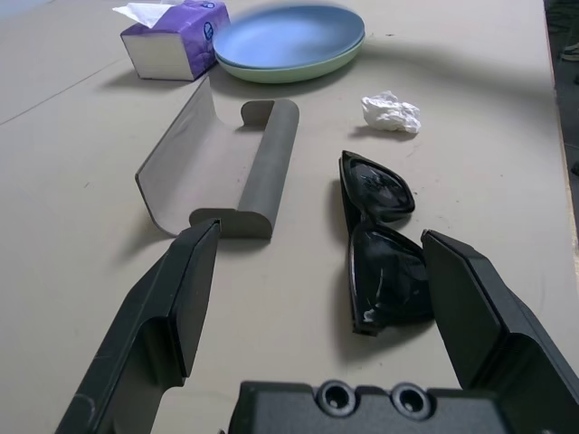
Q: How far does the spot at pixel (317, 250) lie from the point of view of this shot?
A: Approximately 0.241m.
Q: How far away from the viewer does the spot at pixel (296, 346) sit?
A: Approximately 0.196m.
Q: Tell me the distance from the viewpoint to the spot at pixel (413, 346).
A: Approximately 0.188m.
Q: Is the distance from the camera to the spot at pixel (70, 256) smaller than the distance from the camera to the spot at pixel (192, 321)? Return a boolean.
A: False
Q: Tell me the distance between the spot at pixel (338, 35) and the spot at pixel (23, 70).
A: Approximately 0.517m.
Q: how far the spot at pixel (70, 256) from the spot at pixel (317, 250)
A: Approximately 0.183m.
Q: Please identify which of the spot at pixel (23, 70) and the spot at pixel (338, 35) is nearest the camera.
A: The spot at pixel (338, 35).
